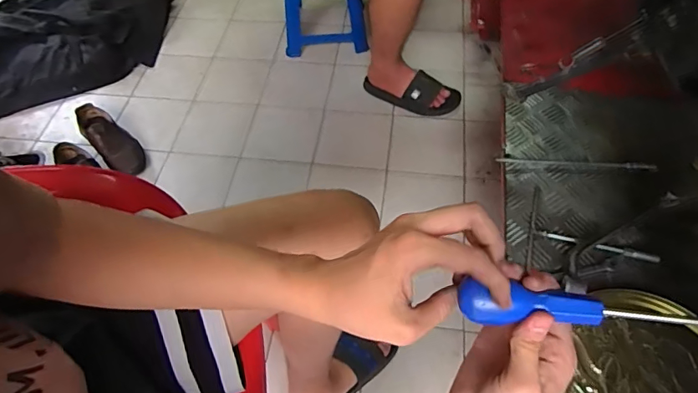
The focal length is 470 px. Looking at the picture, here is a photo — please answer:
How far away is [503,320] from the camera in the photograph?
0.32 m

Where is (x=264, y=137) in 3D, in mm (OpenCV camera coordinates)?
(-238, -167, 1311)

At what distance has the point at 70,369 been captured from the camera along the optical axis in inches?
14.49

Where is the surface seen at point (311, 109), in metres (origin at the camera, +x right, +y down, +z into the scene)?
(-0.110, -0.254, 1.359)

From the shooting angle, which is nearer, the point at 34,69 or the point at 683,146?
the point at 683,146

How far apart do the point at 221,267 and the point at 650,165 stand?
740mm

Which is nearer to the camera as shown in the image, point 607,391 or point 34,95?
point 607,391

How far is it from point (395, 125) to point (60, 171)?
91.3 cm

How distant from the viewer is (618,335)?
0.64 m

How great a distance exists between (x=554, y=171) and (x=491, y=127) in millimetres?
463

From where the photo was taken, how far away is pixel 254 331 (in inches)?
22.86

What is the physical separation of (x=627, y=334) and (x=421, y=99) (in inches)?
32.36

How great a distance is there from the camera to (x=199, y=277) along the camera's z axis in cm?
35.5

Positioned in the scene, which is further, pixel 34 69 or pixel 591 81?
pixel 34 69

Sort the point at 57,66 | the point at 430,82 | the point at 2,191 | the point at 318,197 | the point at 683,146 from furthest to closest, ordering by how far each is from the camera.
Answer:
the point at 57,66
the point at 430,82
the point at 683,146
the point at 318,197
the point at 2,191

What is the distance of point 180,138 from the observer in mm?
1326

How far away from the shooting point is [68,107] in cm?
137.5

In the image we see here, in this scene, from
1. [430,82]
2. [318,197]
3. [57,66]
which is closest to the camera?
[318,197]

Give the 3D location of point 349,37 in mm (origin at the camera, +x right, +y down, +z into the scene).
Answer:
(2, -510, 1478)

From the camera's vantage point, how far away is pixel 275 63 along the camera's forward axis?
145.6 cm

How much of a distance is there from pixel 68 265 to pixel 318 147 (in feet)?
3.14

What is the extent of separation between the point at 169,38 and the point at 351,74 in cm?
65.5

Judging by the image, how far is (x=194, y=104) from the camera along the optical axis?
1390 millimetres
